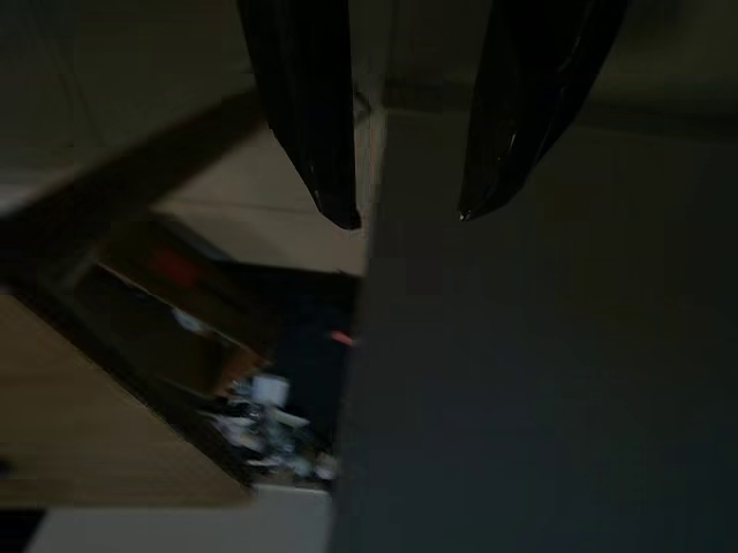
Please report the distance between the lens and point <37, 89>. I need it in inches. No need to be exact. 35 inches
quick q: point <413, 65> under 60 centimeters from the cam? No
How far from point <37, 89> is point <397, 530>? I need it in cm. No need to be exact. 104 centimeters
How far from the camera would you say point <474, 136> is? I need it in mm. 100 millimeters
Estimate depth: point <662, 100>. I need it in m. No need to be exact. 0.84 meters
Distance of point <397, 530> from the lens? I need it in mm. 308 millimeters
